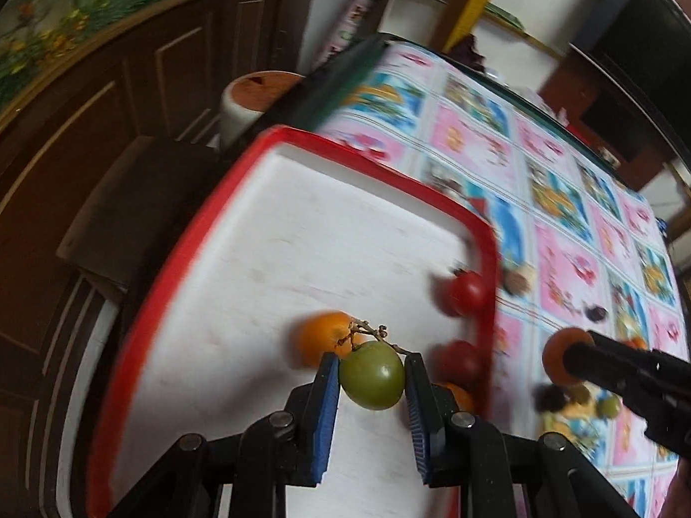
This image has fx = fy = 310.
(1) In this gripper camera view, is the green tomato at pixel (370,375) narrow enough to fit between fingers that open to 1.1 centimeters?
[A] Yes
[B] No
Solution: B
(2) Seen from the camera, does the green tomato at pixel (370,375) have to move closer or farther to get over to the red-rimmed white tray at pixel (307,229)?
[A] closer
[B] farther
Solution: B
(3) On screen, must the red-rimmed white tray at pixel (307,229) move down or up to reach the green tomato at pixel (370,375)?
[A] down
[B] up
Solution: A
